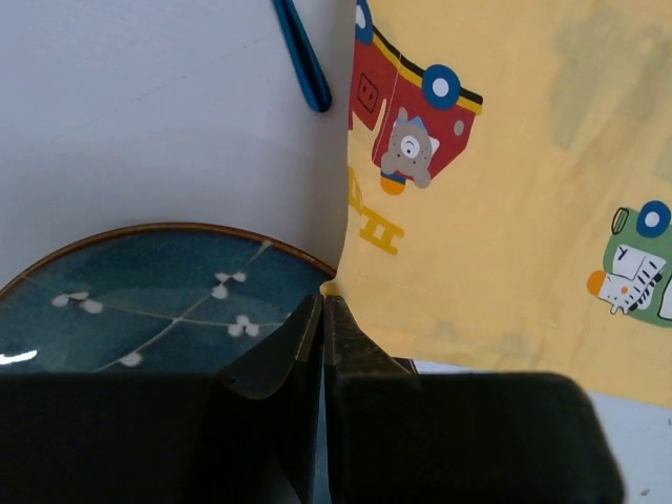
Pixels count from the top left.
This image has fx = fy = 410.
Input: What's the distance to the spot at pixel [81, 54] from the camera position?
1) 3.9 cm 2) 16.9 cm 3) 10.4 cm 4) 6.4 cm
Output: 2
Input: i need the depth for the spot at pixel [650, 419]
1) 22.7 cm 2) 47.7 cm 3) 5.1 cm 4) 10.8 cm
Output: 1
Input: I wonder if the spot at pixel [550, 427] is further away from the camera than the spot at pixel [177, 307].
1) Yes 2) No
Output: 2
Input: What distance is the spot at pixel [558, 297] from the camera at?
1) 20.3 cm 2) 9.5 cm
Output: 1
Input: What's the z-distance of the spot at pixel [557, 186] from the camera?
1) 11.2 cm 2) 19.1 cm
Output: 2
